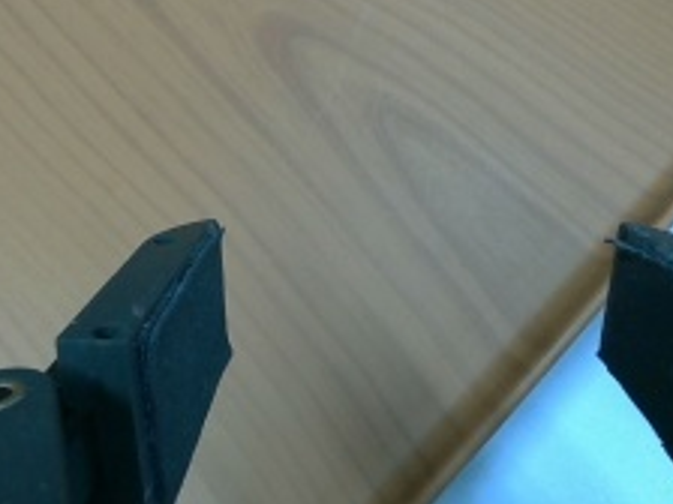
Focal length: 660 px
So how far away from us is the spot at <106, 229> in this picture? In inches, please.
Close to 6 inches.
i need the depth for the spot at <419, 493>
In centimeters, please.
About 13 centimeters.
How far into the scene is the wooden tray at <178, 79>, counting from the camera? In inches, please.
7 inches or so.
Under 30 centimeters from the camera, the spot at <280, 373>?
yep
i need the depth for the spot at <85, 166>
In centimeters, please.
Roughly 17 centimeters from the viewpoint.
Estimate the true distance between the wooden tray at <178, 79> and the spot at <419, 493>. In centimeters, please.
Straight line: 12 centimeters.
